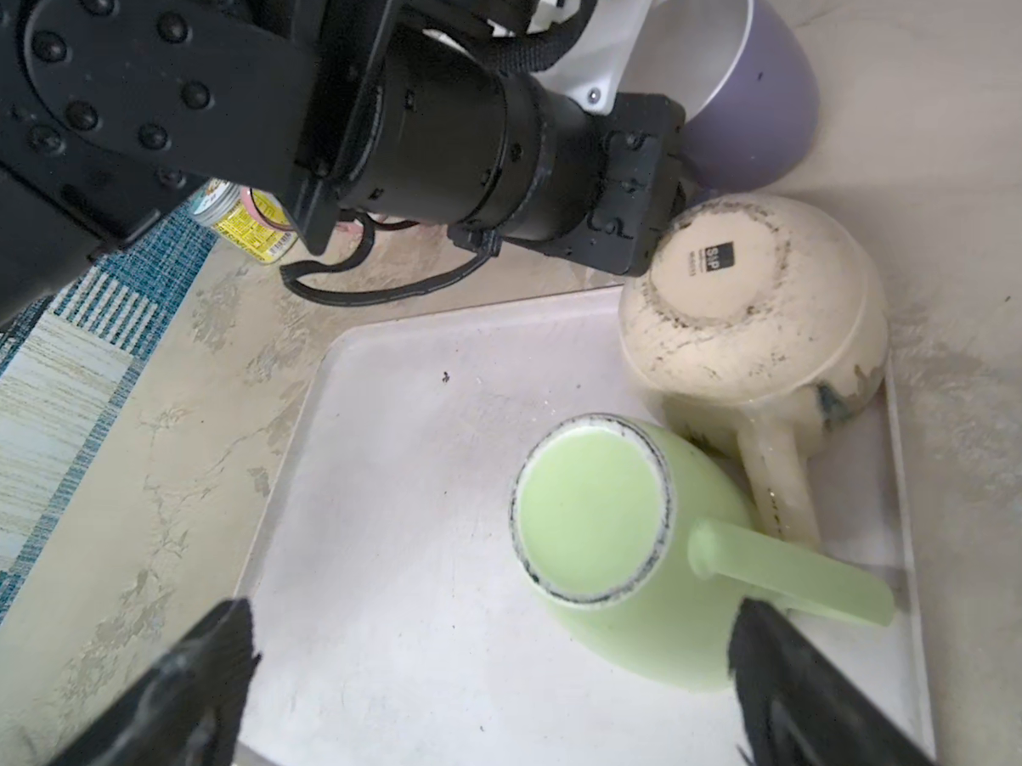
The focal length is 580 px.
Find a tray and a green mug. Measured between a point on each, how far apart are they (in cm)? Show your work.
Tray: pixel (431, 712), depth ≈ 28.5 cm
Green mug: pixel (640, 549), depth ≈ 16.5 cm
Offset across the image ≈ 14.2 cm
Depth offset = 28.5 − 16.5 = 12.0 cm
Straight-line distance = √(offset across the image² + depth offset²) = √(14.2² + 12.0²) = 18.6 cm
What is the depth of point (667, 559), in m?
0.16
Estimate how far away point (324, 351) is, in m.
0.49
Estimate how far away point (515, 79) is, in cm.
19.6
